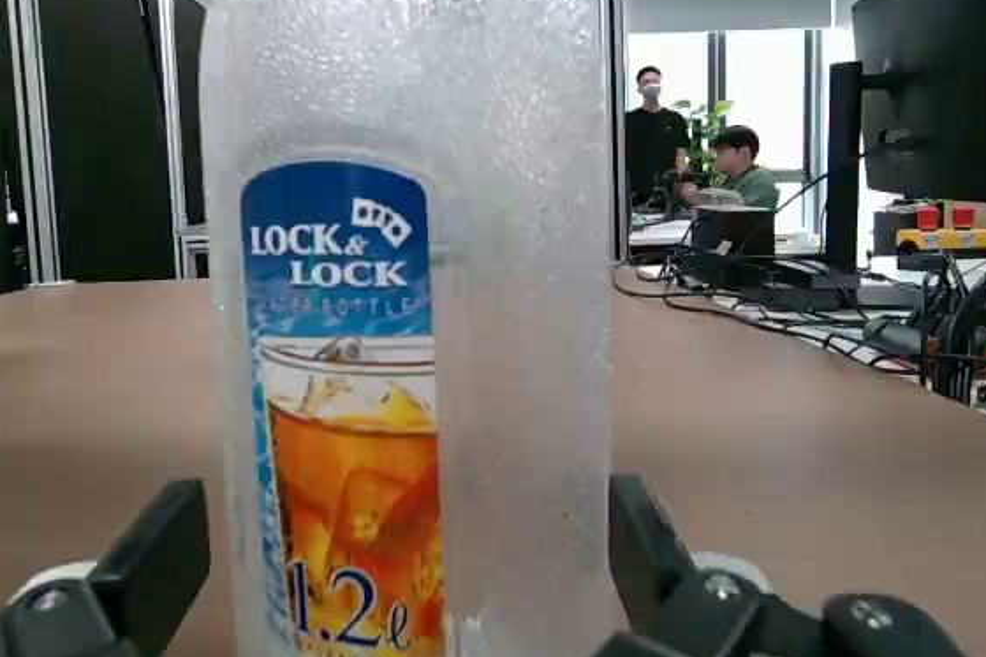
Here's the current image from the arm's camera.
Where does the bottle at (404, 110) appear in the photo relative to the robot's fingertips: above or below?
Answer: above
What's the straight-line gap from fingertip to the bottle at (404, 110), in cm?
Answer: 8.7
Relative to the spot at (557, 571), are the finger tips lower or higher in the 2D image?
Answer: higher
